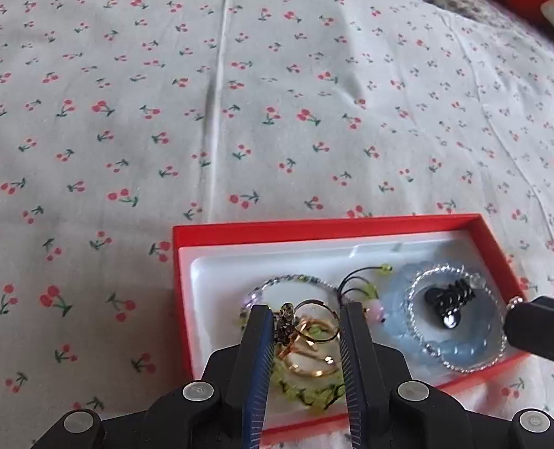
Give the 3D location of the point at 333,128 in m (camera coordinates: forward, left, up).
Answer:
(0.298, -0.044, 0.074)

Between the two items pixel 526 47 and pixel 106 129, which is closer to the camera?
pixel 106 129

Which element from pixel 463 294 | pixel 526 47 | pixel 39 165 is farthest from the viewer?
pixel 526 47

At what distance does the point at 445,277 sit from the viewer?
0.197 meters

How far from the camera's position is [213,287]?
17.5 centimetres

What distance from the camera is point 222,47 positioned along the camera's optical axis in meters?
0.341

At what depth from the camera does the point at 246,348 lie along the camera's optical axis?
99 millimetres

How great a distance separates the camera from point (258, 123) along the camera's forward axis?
0.287m

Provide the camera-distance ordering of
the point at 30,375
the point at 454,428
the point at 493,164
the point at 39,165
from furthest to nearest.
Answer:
the point at 493,164
the point at 39,165
the point at 30,375
the point at 454,428

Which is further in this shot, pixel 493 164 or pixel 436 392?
pixel 493 164

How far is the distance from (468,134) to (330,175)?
0.183m

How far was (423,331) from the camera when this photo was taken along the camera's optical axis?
0.192 metres

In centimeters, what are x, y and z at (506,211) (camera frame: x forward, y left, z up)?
(30.0, -19.9, 1.0)

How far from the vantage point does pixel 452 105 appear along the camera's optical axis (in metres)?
0.384

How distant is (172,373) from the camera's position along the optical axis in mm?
178

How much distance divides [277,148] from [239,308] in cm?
14.3

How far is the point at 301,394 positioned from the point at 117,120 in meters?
0.221

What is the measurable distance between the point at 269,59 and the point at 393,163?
15.3cm

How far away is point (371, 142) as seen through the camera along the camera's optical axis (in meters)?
0.298

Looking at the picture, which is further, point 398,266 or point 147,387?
point 398,266

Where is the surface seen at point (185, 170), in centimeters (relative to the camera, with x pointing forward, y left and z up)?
(25.1, 6.0, 3.5)

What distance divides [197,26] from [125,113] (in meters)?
0.136

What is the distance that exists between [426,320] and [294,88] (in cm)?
21.9
